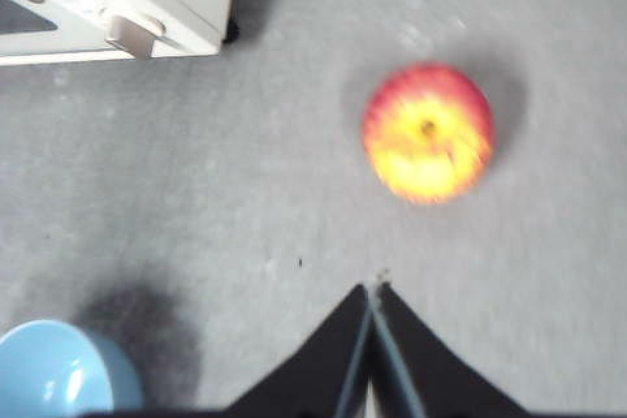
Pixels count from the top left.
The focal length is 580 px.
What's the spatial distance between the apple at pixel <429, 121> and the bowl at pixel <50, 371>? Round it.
12 inches
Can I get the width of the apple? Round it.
3 inches
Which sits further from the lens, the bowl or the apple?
The bowl
